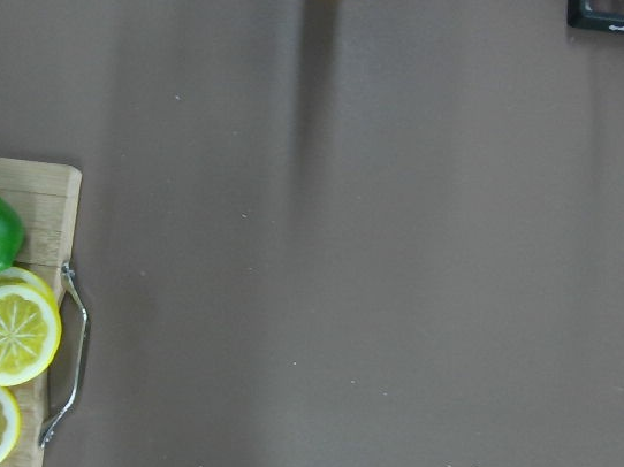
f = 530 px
Say how far the spot at <183, 360> is from the cutting board at <46, 214>. In cm, please. Digits only. -> 12.7
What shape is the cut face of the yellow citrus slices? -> Round, like a circle
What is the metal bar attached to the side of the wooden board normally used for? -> It is a handle used for lifting and carrying the board.
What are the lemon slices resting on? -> A wooden board
At what distance from the camera does the spot at <278, 119> appear? In cm, please. Digits only. -> 36.1
